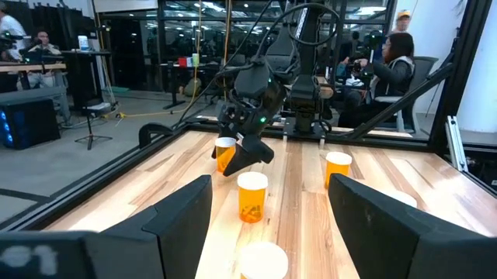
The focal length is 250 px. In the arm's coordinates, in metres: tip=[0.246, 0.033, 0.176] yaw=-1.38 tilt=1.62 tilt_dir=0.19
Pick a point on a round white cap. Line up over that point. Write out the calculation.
Round white cap: at (223, 142)
Where the gripper would land: below the picture
Gap right in the picture: about -0.064 m
Gap up in the picture: about 0.403 m
Picture right, in the arm's axes = (cos(yaw), sin(yaw)) = (cos(-1.38), sin(-1.38)) = (0.190, -0.982)
Picture up, in the arm's axes = (-sin(yaw), cos(yaw)) = (0.982, 0.190)
Move = gap right * picture right + gap up * picture up = -0.064 * (0.190, -0.982) + 0.403 * (0.982, 0.190) = (0.384, 0.139) m
New position = tip + move = (0.246, 0.033) + (0.384, 0.139) = (0.630, 0.172) m
Length of the move = sqrt(0.384^2 + 0.139^2) = 0.408 m
Lined up before the move (within 0.02 m)? 0.408 >= 0.02, so no
